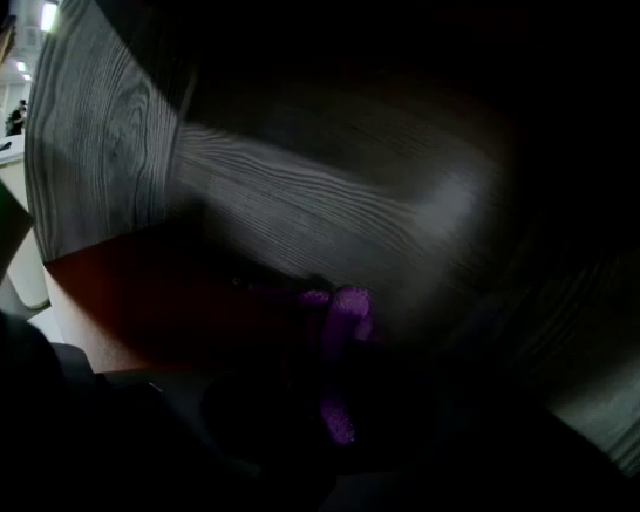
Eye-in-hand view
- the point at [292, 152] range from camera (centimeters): 11
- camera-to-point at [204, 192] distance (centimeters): 14
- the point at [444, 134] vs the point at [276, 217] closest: point at [444, 134]
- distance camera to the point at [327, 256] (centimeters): 12
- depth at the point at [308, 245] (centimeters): 13
